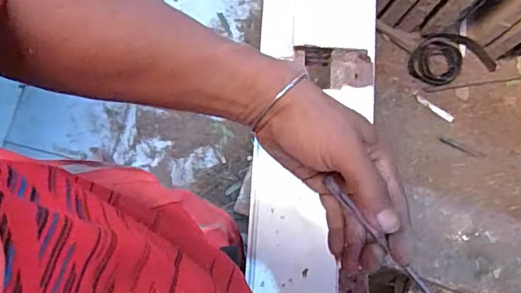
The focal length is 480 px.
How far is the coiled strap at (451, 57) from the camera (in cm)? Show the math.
Endpoints: (408, 71), (484, 48)
Real size ≈ 21.9 cm
Apparent size = √((484 - 408)² + (71 - 48)²) = 79 px
Depth = focal length · real size / apparent size = 480 · 21.9 / 79 = 133.1 cm
